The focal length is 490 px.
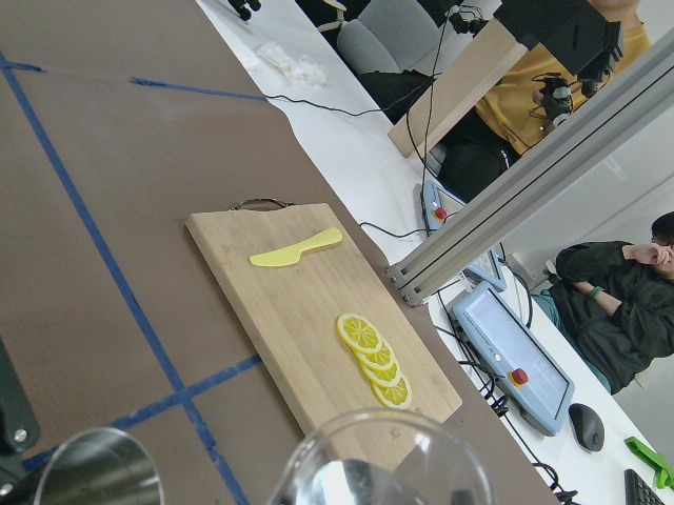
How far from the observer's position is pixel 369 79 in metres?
1.562

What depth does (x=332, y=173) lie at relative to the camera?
103.4 cm

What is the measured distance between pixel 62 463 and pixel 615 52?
4.072ft

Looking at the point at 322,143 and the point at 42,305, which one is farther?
the point at 322,143

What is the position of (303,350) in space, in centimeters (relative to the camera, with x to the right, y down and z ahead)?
(-3.5, 10.3, 49.9)

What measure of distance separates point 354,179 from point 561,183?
0.576m

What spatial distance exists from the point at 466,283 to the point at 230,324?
0.732m

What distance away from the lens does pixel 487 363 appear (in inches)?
35.55

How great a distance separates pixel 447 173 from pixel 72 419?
4.419 feet

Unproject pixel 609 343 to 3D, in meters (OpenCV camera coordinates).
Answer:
(0.962, 0.330, 1.727)

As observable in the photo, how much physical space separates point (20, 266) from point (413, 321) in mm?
461

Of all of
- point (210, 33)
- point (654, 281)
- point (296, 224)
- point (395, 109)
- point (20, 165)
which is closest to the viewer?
point (20, 165)

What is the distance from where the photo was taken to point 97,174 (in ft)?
1.634

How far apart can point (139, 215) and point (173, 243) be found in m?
0.044

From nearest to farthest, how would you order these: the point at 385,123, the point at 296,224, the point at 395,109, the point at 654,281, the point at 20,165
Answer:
the point at 20,165 → the point at 296,224 → the point at 385,123 → the point at 395,109 → the point at 654,281

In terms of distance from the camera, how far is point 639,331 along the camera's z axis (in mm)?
1729

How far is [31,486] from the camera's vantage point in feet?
0.466

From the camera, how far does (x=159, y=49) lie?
71.6cm

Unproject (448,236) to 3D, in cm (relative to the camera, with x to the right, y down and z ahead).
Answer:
(14.5, -1.9, 64.3)

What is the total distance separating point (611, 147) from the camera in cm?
52.3

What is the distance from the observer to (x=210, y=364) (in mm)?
442

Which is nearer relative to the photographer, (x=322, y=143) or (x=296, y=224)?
(x=296, y=224)
